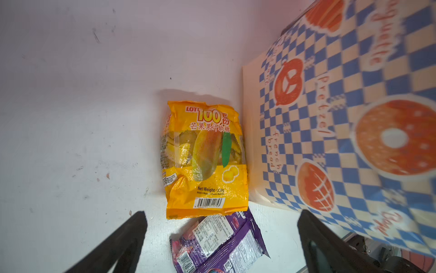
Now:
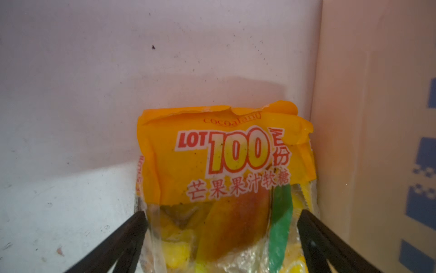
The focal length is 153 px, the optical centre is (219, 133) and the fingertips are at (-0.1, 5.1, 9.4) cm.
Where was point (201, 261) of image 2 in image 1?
[194, 152]
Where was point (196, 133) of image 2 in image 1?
[192, 107]
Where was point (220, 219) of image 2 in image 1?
[202, 137]
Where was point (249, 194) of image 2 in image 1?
[213, 131]
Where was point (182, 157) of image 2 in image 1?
[187, 114]
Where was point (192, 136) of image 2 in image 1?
[191, 108]
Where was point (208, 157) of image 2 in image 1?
[197, 115]
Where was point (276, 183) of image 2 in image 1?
[224, 130]
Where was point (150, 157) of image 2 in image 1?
[174, 112]
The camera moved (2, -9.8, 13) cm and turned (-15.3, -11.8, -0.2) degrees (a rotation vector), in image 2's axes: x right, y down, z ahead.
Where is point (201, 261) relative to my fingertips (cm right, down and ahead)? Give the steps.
Match in image 1: (194, 152)
Lens distortion: small
With the camera's turn undone = (194, 152) rotated by (15.3, 11.8, 0.2) degrees = (226, 111)
Disparity in y = 111 - 261 = -150 px
Pixels from centre = 111 - 133 = -22 px
Depth = (focal length * move down - pixels from centre * move ahead) / disparity = (153 * (-9.8) - (-22) * 13) / (-150) = (-1499.4 - (-286)) / (-150) = -1213.4 / (-150) = 8.1 cm
Right of the camera ~ -1.0 cm
Down from the camera ~ 6.3 cm
Offset = (right, down, depth) - fingertips = (-1.0, 6.3, 8.1) - (-0.1, 5.1, 9.4) = (-0.9, 1.2, -1.3) cm
Between the fingers? yes
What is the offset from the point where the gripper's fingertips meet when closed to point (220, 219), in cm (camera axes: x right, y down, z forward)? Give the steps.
Match in image 1: (202, 137)
Lens distortion: small
With the camera's turn undone = (202, 137) rotated by (15.3, 11.8, 0.2) degrees = (234, 95)
Disparity in y = 95 - 219 = -124 px
Pixels from centre = 95 - 133 = -38 px
Depth = (focal length * move down - pixels from centre * move ahead) / disparity = (153 * (-9.8) - (-38) * 13) / (-124) = (-1499.4 - (-494)) / (-124) = -1005.4 / (-124) = 8.1 cm
Right of the camera ~ 0.1 cm
Down from the camera ~ 4.3 cm
Offset = (right, down, depth) - fingertips = (0.1, 4.3, 8.1) - (-0.1, 5.1, 9.4) = (0.2, -0.8, -1.3) cm
Between the fingers? maybe
